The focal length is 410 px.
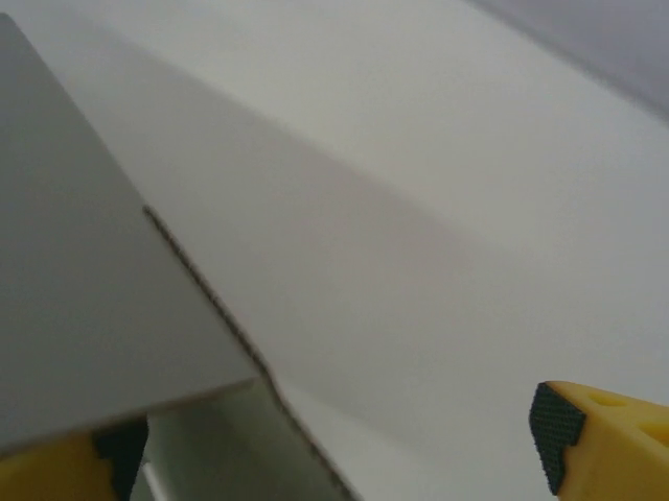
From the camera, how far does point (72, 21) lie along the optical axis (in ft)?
0.84

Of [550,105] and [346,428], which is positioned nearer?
[346,428]

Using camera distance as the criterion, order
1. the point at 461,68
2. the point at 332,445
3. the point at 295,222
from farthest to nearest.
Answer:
the point at 461,68 → the point at 295,222 → the point at 332,445

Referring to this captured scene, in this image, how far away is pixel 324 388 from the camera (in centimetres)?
22.2

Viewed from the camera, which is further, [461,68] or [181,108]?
[461,68]

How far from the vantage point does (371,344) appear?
9.25 inches

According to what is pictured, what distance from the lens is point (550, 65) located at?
1.145 ft

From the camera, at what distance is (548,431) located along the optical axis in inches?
3.46

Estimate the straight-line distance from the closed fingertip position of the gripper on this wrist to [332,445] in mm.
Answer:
137

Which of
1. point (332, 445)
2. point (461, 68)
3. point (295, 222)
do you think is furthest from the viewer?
point (461, 68)

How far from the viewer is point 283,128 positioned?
0.27 meters

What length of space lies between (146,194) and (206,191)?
0.03m

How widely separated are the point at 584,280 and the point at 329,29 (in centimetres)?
25.9

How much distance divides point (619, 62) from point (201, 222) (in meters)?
0.38

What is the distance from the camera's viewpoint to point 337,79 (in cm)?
28.9

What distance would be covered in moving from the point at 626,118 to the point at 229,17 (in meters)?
0.34

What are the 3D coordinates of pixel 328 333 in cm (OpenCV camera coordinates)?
(-0.4, 4.7, 23.2)

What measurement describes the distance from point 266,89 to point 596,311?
272 mm

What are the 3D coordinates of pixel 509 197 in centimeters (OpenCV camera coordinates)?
(12.4, -3.7, 29.2)

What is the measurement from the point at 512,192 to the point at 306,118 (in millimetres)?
156

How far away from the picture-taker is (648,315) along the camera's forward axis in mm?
289

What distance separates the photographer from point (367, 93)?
29.2cm

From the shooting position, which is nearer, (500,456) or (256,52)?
(500,456)

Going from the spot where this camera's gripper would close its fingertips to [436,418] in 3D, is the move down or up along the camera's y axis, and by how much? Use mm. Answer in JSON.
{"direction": "down", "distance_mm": 60}

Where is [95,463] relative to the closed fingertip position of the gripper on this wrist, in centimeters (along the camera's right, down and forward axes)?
(-4.6, 0.5, -1.7)

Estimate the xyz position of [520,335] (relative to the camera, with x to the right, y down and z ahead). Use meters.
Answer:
(0.117, 0.055, 0.259)

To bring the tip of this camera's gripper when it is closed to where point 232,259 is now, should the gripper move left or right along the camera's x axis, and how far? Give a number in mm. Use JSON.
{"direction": "left", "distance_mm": 60}
